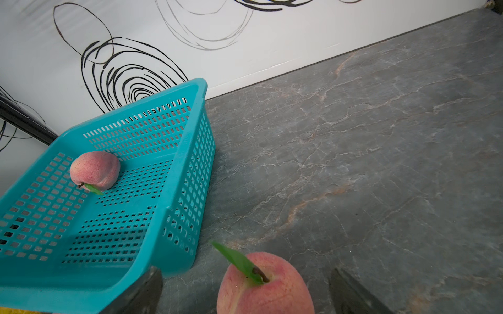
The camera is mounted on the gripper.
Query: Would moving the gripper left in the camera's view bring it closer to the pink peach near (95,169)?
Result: Yes.
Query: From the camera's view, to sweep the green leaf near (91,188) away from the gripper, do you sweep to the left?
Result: Yes.
